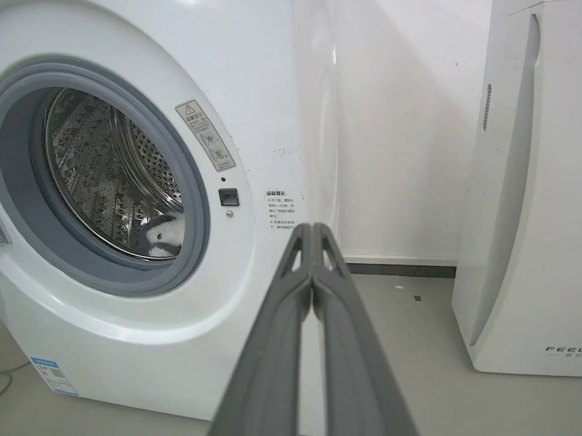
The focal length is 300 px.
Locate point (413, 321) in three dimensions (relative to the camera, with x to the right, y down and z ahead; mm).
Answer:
(323, 274, 772)

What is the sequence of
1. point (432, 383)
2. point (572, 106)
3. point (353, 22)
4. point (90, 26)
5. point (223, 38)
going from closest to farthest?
point (223, 38), point (90, 26), point (572, 106), point (432, 383), point (353, 22)

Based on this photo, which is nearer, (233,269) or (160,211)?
(233,269)

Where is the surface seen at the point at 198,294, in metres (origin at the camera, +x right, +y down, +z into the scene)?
(-0.137, 0.114, 0.452)

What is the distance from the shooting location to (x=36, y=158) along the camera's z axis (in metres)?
0.49

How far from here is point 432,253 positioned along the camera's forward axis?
34.42 inches

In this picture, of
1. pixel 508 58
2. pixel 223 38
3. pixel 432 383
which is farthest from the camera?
pixel 432 383

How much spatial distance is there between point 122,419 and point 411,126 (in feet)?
3.07

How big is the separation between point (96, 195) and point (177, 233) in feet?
0.58

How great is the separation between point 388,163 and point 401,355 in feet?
1.59

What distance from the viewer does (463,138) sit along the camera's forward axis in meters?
0.73

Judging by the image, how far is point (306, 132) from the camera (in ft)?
0.99

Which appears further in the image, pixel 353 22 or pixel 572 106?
pixel 353 22

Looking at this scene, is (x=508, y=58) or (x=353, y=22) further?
(x=353, y=22)

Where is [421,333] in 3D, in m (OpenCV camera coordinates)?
(0.330, 0.292, 0.735)

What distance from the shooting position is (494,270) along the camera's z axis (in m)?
0.53

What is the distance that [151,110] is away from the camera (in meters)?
0.34

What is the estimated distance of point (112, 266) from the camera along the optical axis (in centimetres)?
52.9

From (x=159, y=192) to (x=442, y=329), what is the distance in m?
0.78

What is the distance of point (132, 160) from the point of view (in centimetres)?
66.1

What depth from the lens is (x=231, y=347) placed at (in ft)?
1.50

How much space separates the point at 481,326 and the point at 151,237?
70.7cm

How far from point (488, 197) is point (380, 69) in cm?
39.9
